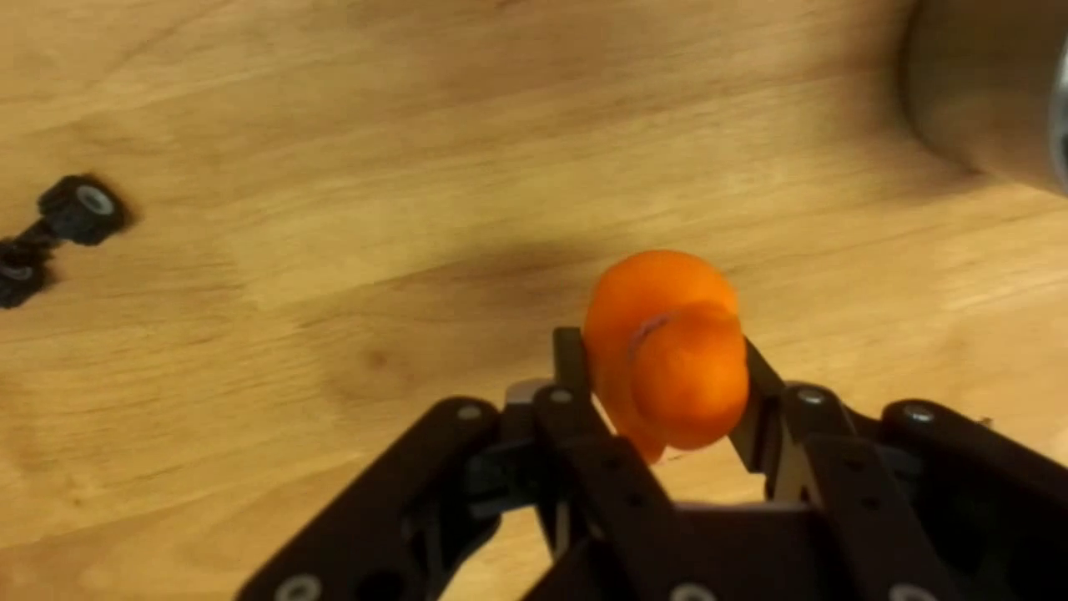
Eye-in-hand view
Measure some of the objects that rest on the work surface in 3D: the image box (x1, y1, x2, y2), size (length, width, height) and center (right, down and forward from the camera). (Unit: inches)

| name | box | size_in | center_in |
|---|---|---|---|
| black toy wheel | [38, 175, 126, 245] | [0.8, 0.6, 0.8] | [-5.8, -1.2, 7.9] |

